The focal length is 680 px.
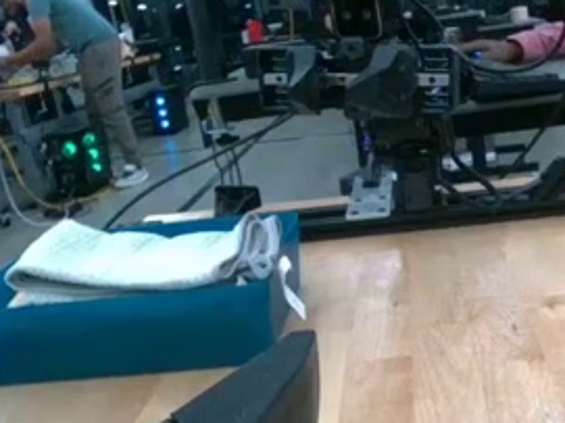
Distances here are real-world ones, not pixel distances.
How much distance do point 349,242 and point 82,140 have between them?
154.22 inches

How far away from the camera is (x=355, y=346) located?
1.691ft

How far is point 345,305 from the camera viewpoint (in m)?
0.597

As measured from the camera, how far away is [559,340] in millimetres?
466

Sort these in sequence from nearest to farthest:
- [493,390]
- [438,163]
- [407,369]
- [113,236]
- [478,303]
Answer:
[493,390]
[407,369]
[478,303]
[113,236]
[438,163]

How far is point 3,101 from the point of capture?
13.465 ft

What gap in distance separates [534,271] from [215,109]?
0.770m

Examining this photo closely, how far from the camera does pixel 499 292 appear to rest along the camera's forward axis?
22.12 inches

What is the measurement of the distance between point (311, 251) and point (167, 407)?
0.302m

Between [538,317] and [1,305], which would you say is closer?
[538,317]

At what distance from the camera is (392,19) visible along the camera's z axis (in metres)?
0.593

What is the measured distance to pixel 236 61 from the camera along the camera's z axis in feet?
4.186

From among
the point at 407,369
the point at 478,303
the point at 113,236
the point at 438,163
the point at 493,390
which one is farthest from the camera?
the point at 438,163

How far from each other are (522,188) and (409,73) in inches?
11.10

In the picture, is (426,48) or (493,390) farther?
(426,48)

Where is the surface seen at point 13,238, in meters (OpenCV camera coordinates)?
(-1.443, 0.153, 3.943)

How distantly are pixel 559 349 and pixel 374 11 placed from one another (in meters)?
0.319

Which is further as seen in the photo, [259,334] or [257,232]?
[257,232]

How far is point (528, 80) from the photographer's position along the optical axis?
43.31 inches

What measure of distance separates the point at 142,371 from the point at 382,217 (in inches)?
13.10

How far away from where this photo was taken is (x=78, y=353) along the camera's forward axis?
538mm

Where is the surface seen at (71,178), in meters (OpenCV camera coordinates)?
(-1.273, -0.201, 4.423)

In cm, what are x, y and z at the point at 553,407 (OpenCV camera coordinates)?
(16.7, 12.1, 39.2)
